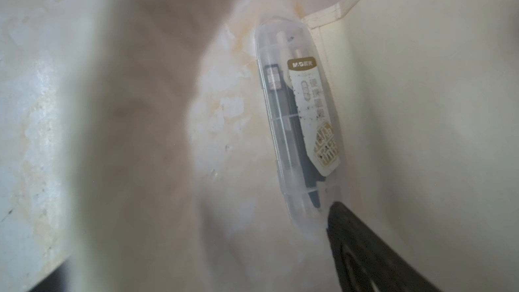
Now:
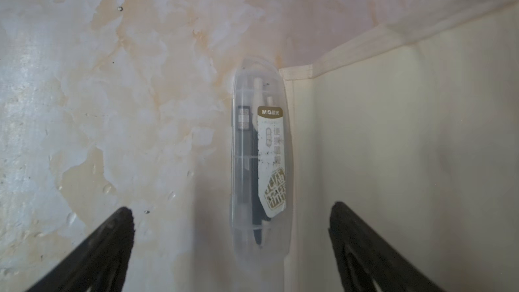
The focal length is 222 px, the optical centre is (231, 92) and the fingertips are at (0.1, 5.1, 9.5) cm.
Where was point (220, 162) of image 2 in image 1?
[257, 129]
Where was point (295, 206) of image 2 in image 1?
[348, 159]
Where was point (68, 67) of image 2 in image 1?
[82, 63]
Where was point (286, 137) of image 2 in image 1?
[325, 87]
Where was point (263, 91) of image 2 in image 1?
[289, 44]
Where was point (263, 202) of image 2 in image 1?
[314, 161]
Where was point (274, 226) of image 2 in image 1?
[330, 185]
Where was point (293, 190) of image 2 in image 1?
[343, 142]
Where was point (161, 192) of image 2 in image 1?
[202, 172]
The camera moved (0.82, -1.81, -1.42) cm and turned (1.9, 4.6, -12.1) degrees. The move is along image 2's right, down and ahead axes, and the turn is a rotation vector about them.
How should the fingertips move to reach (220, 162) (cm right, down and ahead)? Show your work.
Same point in image 1: (257, 129)
Lens distortion: small, but non-square pixels can throw off triangulation
Estimated depth ~ 16.8 cm
Right of the camera ~ -0.9 cm
Down from the camera ~ 5.0 cm
Offset = (right, down, depth) - fingertips = (-0.9, 5.0, 16.8) - (0.1, 5.1, 9.5) = (-1.0, -0.1, 7.3) cm
Would the fingertips close on that exact spot? no
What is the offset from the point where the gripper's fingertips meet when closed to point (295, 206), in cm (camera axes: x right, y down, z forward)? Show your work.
Same point in image 1: (348, 159)
Lens distortion: small, but non-square pixels can throw off triangulation
Estimated depth ~ 16.9 cm
Right of the camera ~ 4.9 cm
Down from the camera ~ 8.1 cm
Offset = (right, down, depth) - fingertips = (4.9, 8.1, 16.9) - (0.1, 5.1, 9.5) = (4.8, 3.0, 7.4) cm
Would the fingertips close on that exact spot? no
